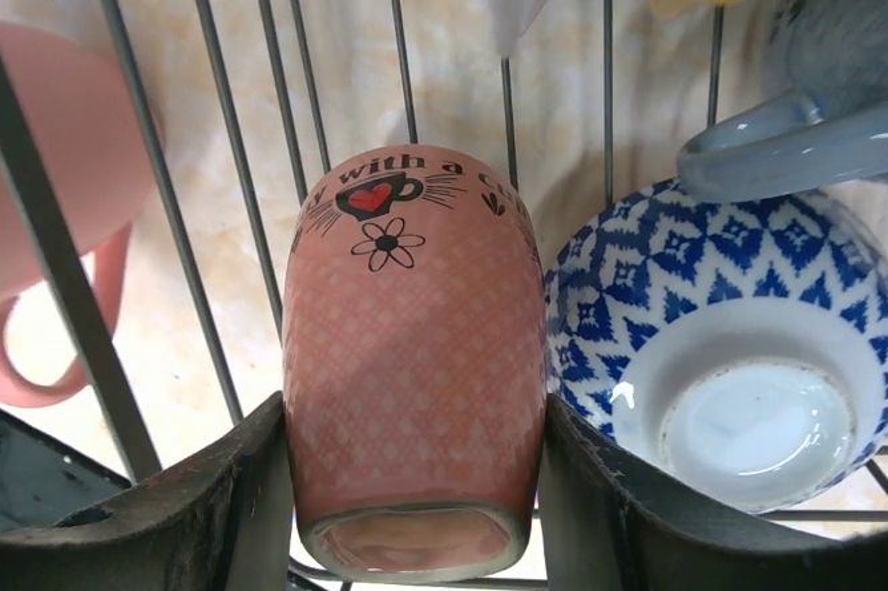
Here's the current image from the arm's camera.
If a text caption were centered exactly between the patterned pink mug at [411, 339] and the grey-blue mug at [882, 83], on which side of the caption would the grey-blue mug at [882, 83] be: left or right?
[A] right
[B] left
[A]
If the patterned pink mug at [411, 339] and the grey-blue mug at [882, 83] were packed into a tray keeping their left-to-right order from the photo, which end would the patterned pink mug at [411, 339] go in, left or right?
[A] left
[B] right
[A]
With y measured downward from the top of the image, whose center has the higher y number, the patterned pink mug at [411, 339] or the grey-blue mug at [882, 83]?
[A] the patterned pink mug
[B] the grey-blue mug
[A]
